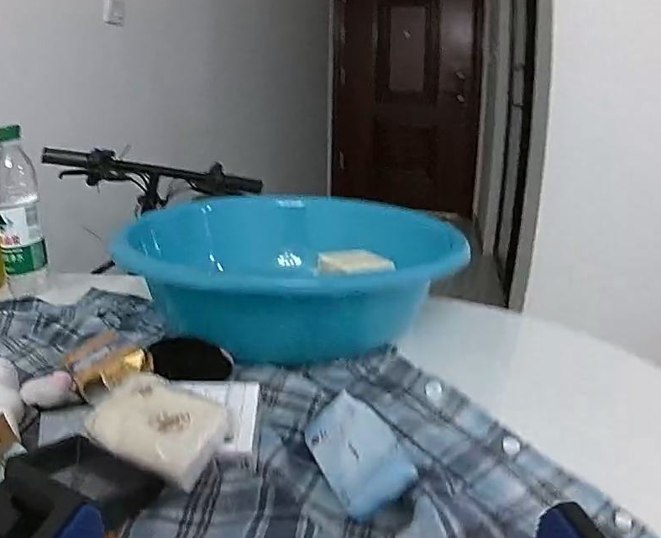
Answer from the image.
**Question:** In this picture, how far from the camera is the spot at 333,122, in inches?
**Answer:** 169.1 inches

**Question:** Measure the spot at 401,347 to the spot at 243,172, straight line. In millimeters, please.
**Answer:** 2190 millimeters

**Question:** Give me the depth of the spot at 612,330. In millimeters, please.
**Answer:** 1565 millimeters

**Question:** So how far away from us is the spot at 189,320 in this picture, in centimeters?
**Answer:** 41.0 centimeters

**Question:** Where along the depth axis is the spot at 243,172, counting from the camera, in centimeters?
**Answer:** 253.9 centimeters

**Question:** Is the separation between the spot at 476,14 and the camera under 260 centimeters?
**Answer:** no

